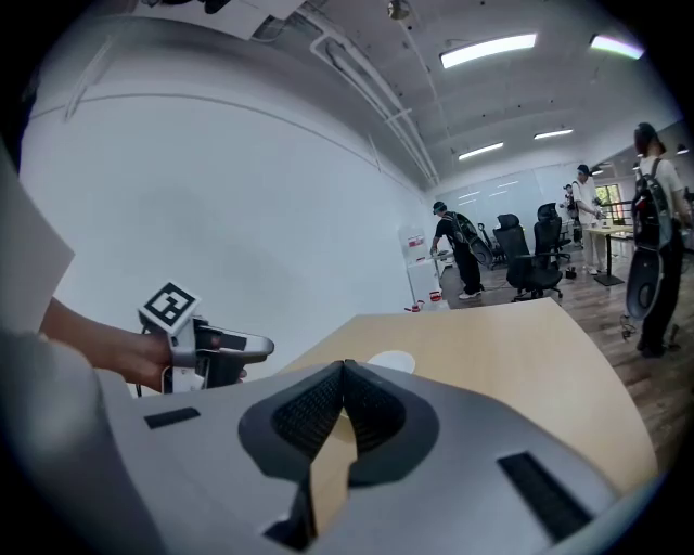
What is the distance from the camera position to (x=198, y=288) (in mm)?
429

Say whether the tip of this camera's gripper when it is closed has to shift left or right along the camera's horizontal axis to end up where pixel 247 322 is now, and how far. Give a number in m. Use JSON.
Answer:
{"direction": "left", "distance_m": 0.359}

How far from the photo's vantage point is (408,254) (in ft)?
5.98

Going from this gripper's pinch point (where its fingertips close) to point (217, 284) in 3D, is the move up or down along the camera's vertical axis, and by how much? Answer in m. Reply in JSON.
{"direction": "up", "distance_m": 0.032}

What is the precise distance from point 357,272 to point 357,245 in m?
0.20

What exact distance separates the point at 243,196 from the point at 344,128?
149.5 cm

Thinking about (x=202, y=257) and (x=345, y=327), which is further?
(x=345, y=327)

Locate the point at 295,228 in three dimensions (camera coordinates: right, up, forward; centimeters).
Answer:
(-25.6, 24.9, 77.2)

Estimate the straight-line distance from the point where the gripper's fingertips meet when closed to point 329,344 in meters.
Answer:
0.67

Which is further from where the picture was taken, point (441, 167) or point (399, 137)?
point (441, 167)

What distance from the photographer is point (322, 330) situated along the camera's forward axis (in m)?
0.81

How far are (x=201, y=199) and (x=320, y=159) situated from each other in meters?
0.84

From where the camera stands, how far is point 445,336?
1.666ft

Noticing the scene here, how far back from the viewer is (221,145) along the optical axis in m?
0.49

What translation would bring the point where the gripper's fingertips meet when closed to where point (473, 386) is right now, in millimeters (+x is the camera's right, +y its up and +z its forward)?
(291, -190, 169)

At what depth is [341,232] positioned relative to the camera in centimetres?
103.8

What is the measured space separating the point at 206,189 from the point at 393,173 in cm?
248.1

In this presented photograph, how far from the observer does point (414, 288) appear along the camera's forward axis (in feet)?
6.08

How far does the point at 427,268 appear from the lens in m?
1.74

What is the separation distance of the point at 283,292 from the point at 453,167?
5.37 meters

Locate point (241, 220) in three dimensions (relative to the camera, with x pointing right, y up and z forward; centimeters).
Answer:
(-42.1, 23.1, 56.8)

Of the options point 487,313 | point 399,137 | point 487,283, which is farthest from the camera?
point 487,283

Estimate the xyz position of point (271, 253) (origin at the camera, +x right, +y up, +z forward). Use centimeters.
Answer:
(-32.2, 10.9, 65.9)

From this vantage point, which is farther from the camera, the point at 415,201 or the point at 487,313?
the point at 415,201

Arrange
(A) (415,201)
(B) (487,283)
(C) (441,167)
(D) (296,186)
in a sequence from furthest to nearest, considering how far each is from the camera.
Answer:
(C) (441,167), (A) (415,201), (B) (487,283), (D) (296,186)

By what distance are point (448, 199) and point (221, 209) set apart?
5.16 meters

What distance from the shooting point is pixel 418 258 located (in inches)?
70.52
